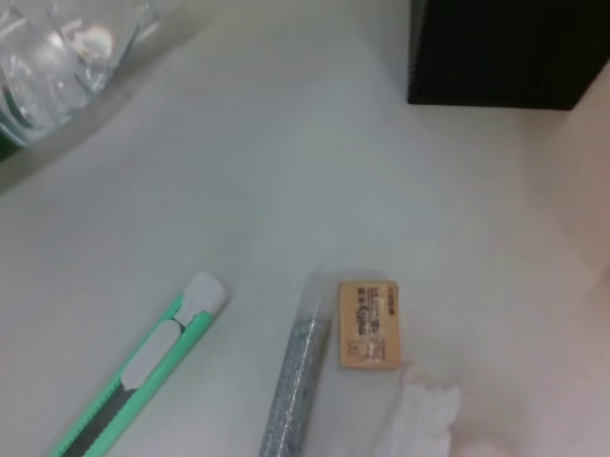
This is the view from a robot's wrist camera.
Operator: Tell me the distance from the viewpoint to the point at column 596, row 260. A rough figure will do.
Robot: 9 inches
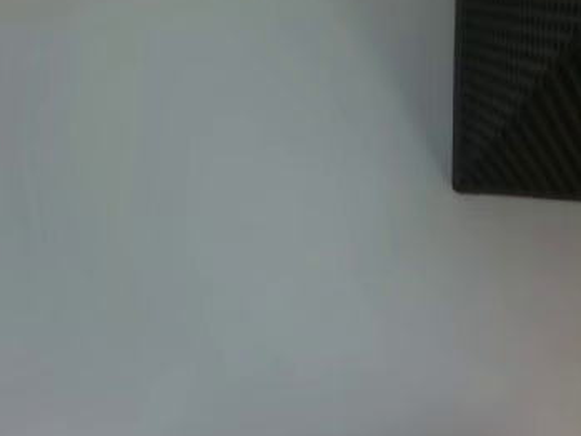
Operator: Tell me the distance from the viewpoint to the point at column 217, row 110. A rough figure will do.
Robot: 9 inches
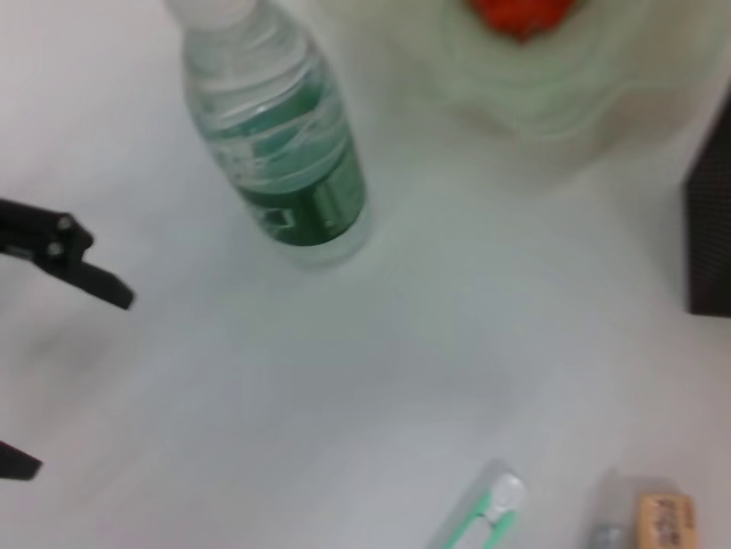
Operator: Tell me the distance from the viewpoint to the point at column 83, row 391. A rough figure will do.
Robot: 14 inches
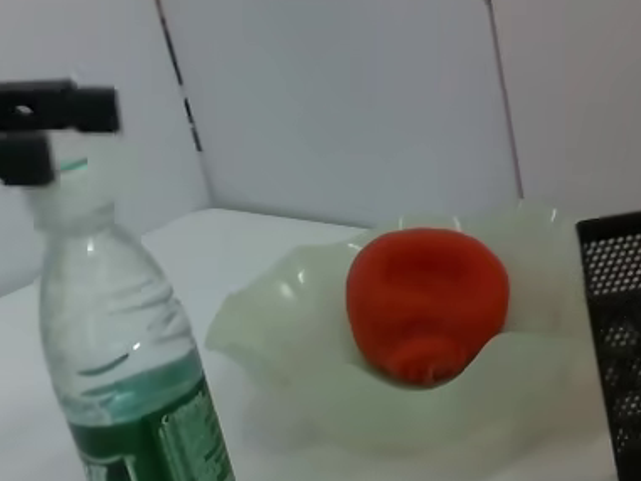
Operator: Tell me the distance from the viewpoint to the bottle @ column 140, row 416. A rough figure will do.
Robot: 15 inches
